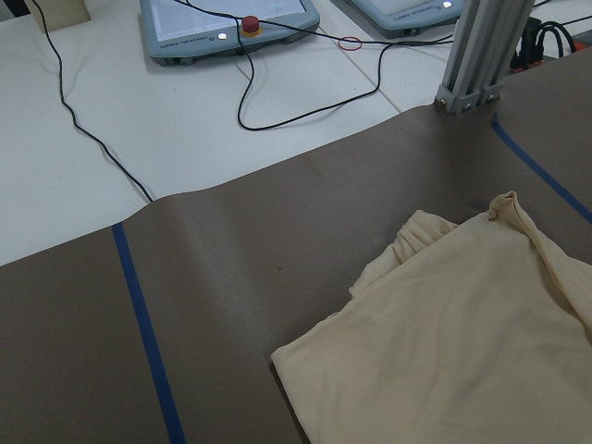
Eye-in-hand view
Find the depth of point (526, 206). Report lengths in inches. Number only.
15.8
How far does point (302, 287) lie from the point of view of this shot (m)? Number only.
0.364
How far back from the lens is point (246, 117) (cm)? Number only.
64.8
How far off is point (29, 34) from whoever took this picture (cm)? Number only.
80.6
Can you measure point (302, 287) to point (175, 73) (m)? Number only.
0.509
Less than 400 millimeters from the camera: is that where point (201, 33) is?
no
